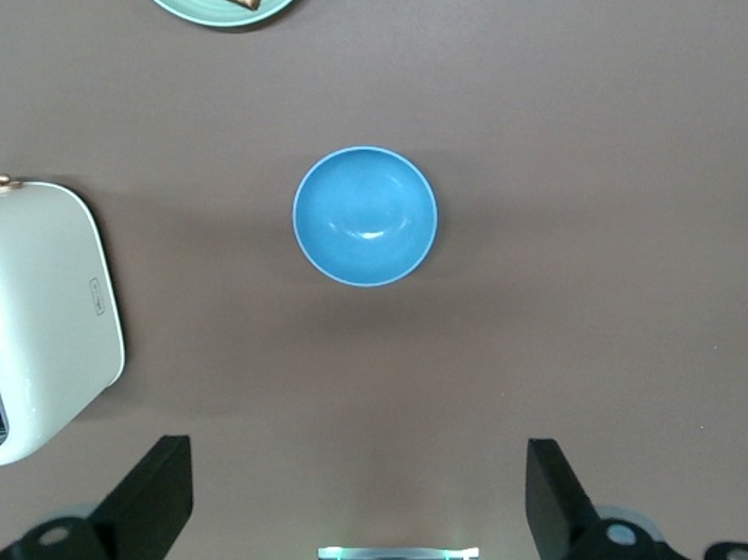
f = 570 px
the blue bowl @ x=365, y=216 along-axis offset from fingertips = 16.1 inches.
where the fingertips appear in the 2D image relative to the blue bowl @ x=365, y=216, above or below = Below.
